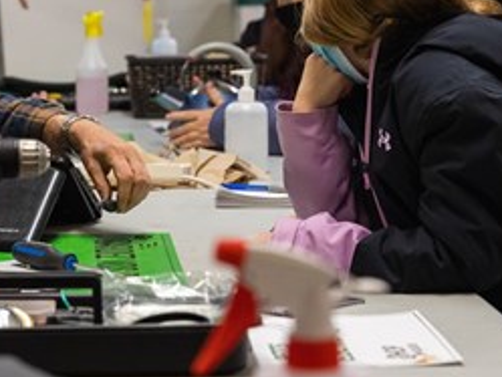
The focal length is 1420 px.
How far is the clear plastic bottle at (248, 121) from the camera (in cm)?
316.0
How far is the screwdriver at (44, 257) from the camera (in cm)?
190.2
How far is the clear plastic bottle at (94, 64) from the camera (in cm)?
406.6
